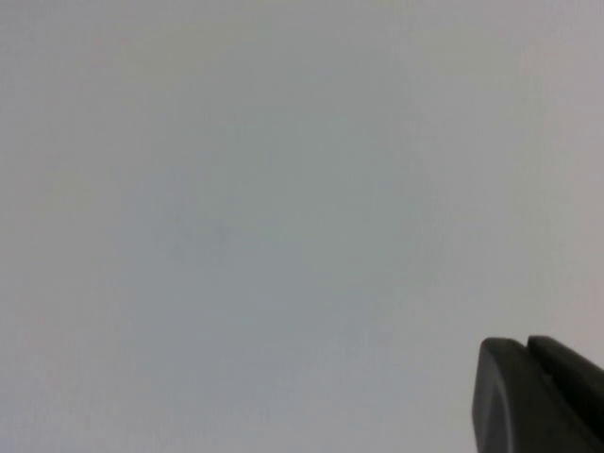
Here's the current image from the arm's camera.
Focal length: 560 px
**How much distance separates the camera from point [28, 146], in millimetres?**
595

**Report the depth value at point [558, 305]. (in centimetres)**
60.5

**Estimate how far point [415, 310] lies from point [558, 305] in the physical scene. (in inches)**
5.9

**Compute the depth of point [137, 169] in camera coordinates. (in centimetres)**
61.1

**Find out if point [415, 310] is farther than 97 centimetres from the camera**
no

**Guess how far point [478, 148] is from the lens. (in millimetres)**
631

